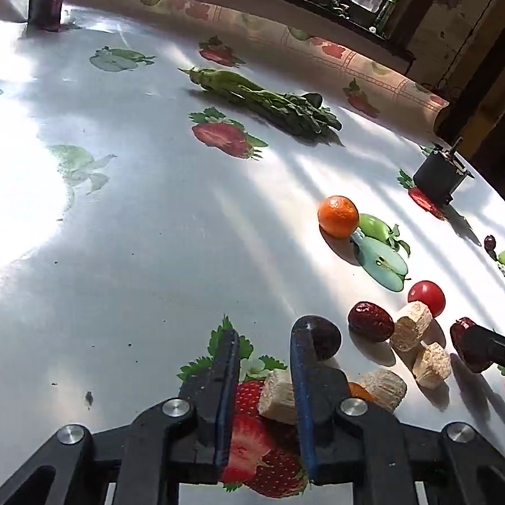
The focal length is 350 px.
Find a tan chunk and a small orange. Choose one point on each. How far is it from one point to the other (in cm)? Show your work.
Tan chunk: pixel (433, 366), depth: about 20.0 cm
Small orange: pixel (338, 215), depth: about 26.1 cm
Difference across the image: about 11.5 cm
Depth difference = 26.1 - 20.0 = 6.1 cm
Total distance = sqrt(difference across the image^2 + depth difference^2) = sqrt(11.5^2 + 6.1^2) = 13.0 cm
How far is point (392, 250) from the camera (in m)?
0.303
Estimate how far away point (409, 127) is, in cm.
62.7
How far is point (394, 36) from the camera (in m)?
1.135
